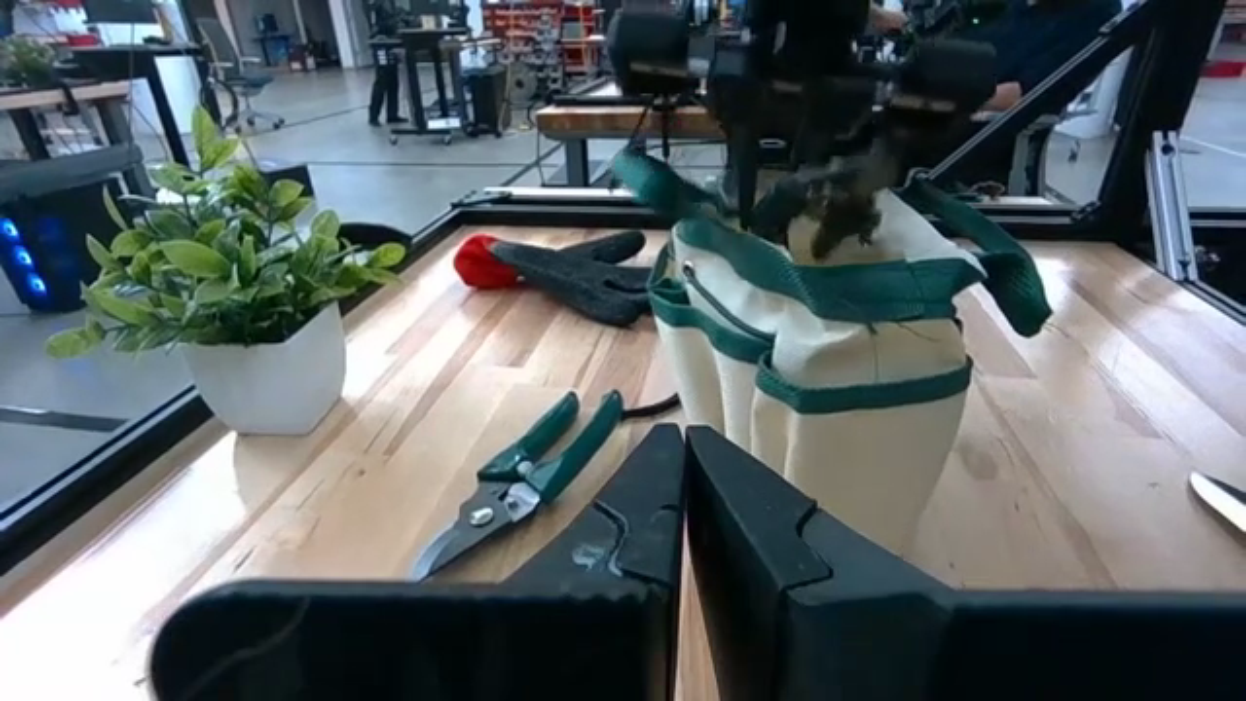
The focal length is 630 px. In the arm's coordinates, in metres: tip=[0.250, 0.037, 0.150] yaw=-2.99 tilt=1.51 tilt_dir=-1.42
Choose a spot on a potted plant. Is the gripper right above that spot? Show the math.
Potted plant: at (222, 283)
Where the gripper would land: below the image
Offset right in the image ≈ -0.217 m
Offset up in the image ≈ 0.210 m
Image right, in the arm's axes = (cos(yaw), sin(yaw)) = (cos(-2.99), sin(-2.99)) = (-0.989, -0.151)
Image up, in the arm's axes = (-sin(yaw), cos(yaw)) = (0.151, -0.989)
Move = offset right * image right + offset up * image up = -0.217 * (-0.989, -0.151) + 0.210 * (0.151, -0.989) = (0.246, -0.175) m
Target = tip + move = (0.250, 0.037) + (0.246, -0.175) = (0.496, -0.138) m
Distance to move = sqrt(0.246^2 + (-0.175)^2) = 0.302 m
Lined up (within 0.02 m)? 0.302 >= 0.02, so no
